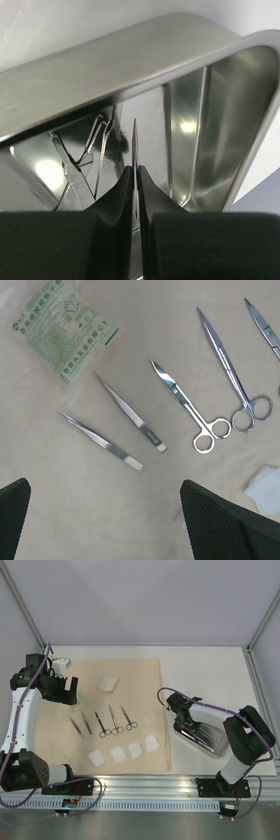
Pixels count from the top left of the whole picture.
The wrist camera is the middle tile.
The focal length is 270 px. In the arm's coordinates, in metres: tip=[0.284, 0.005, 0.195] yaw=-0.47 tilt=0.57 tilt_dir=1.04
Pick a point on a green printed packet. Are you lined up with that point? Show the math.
Green printed packet: at (62, 326)
Spot straight below the gripper: (100, 420)
Offset right in the picture ≈ -0.038 m
Offset up in the picture ≈ 0.099 m
Picture right, in the arm's axes = (cos(yaw), sin(yaw)) = (cos(-0.47), sin(-0.47)) = (0.892, -0.453)
Picture up, in the arm's axes = (-sin(yaw), cos(yaw)) = (0.453, 0.892)
Move = offset right * picture right + offset up * picture up = -0.038 * (0.892, -0.453) + 0.099 * (0.453, 0.892) = (0.011, 0.106) m
New position = tip + move = (0.284, 0.005) + (0.011, 0.106) = (0.295, 0.111) m
Length of the move = sqrt(0.011^2 + 0.106^2) = 0.107 m
Lined up (within 0.02 m)? 0.107 >= 0.02, so no
